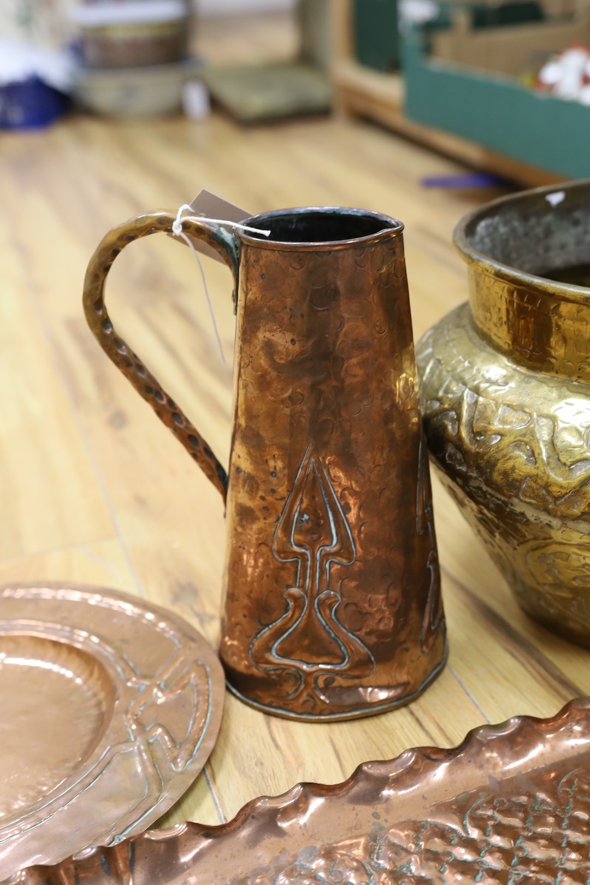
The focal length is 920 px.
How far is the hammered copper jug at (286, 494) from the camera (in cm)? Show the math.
Opposite edges: (261, 213), (315, 719)
Actual size ~ 29.8 cm
Apparent size = sqrt((315 - 261)**2 + (719 - 213)**2) = 509 px
Distance = focal length * actual size / apparent size = 920 * 29.8 / 509 = 53.9 cm
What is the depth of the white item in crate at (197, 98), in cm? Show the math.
Opposite edges: (195, 80), (195, 120)
Actual size ~ 11.5 cm
Apparent size = 120 - 80 = 40 px
Distance = focal length * actual size / apparent size = 920 * 11.5 / 40 = 264.5 cm
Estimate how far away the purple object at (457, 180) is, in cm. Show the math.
Opposite edges: (419, 182), (500, 180)
Actual size ~ 15.6 cm
Apparent size = sqrt((500 - 419)**2 + (182 - 180)**2) = 81 px
Distance = focal length * actual size / apparent size = 920 * 15.6 / 81 = 177.2 cm
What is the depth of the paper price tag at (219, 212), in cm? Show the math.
Opposite edges: (199, 192), (249, 218)
Actual size ~ 3.3 cm
Apparent size = sqrt((249 - 199)**2 + (218 - 192)**2) = 56 px
Distance = focal length * actual size / apparent size = 920 * 3.3 / 56 = 54.2 cm
